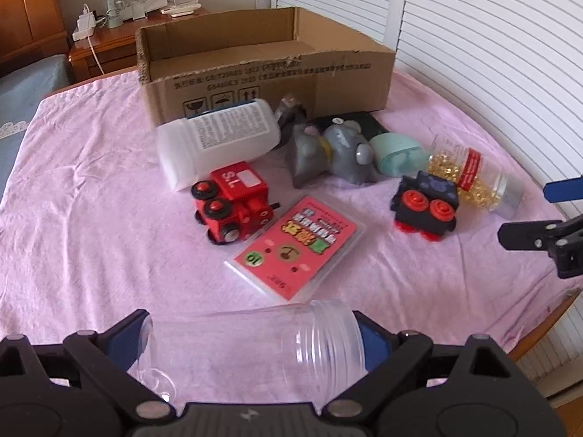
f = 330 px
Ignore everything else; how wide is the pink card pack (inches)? 2.0 in
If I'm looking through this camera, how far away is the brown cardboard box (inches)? 10.0 in
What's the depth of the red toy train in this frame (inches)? 8.3 in
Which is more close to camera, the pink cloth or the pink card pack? The pink card pack
